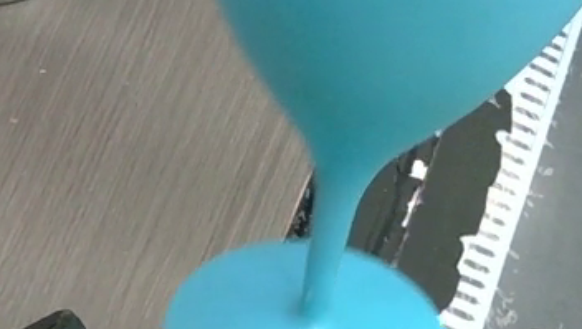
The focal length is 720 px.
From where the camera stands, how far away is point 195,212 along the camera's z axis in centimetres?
43.4

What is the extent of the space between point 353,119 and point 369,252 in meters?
0.333

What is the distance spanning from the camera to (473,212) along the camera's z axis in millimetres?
455

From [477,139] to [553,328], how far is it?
131mm

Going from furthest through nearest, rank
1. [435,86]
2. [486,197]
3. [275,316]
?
[486,197]
[275,316]
[435,86]

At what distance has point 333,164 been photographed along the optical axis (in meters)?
0.128

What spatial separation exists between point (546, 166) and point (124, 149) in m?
0.271

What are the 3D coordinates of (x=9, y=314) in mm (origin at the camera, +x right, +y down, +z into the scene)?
(-160, 86, 405)

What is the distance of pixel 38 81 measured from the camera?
0.443 m

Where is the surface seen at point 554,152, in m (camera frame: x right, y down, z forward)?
(0.176, -0.007, 0.473)

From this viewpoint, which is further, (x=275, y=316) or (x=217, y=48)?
(x=217, y=48)

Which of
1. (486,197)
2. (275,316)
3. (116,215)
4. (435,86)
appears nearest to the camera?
(435,86)

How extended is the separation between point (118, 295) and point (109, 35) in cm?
16.0

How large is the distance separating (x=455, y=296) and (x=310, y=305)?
297mm

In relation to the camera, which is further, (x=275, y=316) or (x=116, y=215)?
(x=116, y=215)

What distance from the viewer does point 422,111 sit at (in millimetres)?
113

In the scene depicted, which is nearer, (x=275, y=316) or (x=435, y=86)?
(x=435, y=86)

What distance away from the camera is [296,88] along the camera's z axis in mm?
114

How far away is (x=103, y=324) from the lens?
410 millimetres

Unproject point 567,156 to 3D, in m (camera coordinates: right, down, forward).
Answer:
(0.185, -0.005, 0.473)

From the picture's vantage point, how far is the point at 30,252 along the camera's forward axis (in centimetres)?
41.6

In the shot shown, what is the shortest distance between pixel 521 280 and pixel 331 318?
0.312 m

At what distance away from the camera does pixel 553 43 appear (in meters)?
0.494
